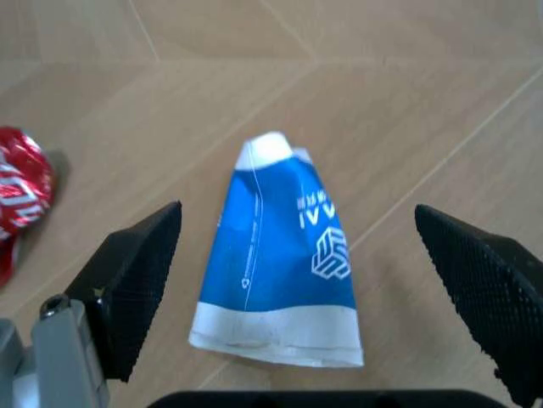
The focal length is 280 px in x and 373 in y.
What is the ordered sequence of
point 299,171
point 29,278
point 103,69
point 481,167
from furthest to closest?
point 103,69, point 29,278, point 481,167, point 299,171

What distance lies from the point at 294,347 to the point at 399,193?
121 millimetres

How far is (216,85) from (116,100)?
125mm

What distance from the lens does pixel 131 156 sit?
28.0 cm

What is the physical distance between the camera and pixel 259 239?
0.180m

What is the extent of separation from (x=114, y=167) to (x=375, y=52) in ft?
0.911

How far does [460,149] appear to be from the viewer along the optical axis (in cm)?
21.4

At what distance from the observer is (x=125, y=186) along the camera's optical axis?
0.880ft

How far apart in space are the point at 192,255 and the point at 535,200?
0.842 ft

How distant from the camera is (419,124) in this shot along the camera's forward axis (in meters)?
0.229

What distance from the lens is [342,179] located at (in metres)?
0.225

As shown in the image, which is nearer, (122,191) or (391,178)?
(391,178)

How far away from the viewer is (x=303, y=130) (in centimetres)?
24.9

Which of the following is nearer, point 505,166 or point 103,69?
point 505,166

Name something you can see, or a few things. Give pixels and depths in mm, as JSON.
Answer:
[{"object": "blue-and-white carton", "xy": [280, 256], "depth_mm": 169}]

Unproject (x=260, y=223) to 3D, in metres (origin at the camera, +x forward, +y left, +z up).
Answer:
(0.182, 0.006, -0.009)

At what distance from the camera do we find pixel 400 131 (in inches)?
9.05

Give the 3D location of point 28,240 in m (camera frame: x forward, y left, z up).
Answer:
(0.268, 0.240, -0.027)
